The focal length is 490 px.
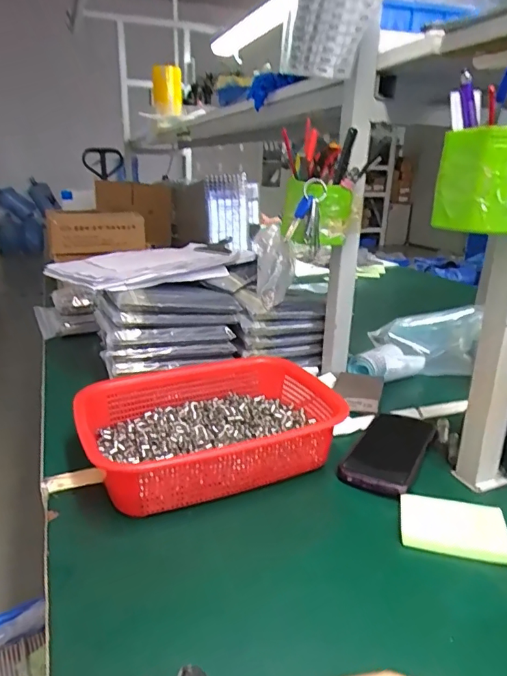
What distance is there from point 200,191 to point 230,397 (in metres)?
1.596

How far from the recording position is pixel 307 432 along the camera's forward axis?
50.5 cm

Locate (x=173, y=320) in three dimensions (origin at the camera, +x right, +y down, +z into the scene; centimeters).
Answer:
(-11.9, -2.5, 71.9)

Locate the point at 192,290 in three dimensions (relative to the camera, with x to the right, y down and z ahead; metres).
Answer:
(-0.096, -0.074, 0.767)

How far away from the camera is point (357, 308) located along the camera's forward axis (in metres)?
1.485

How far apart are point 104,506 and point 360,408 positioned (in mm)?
365

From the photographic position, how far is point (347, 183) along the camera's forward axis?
2.185ft

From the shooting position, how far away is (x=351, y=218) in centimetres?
68.9

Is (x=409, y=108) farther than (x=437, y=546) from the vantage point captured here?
Yes

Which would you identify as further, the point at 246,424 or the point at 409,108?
the point at 409,108

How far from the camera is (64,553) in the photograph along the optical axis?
44.1cm

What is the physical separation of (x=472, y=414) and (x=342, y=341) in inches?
11.13

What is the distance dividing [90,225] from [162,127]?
0.752 metres

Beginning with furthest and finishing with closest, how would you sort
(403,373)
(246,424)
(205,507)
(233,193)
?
(233,193) > (403,373) > (246,424) > (205,507)

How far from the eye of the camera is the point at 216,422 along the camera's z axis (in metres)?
0.607

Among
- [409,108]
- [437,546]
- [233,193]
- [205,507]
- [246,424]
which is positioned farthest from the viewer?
[233,193]

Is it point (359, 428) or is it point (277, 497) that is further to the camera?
point (359, 428)

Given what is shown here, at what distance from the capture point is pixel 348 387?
0.736 m

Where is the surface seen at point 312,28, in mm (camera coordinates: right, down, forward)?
(84, -441, 693)

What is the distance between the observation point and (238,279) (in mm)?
837

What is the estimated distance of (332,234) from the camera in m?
0.679

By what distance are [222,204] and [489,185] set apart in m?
1.572

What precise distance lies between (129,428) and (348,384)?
338 mm
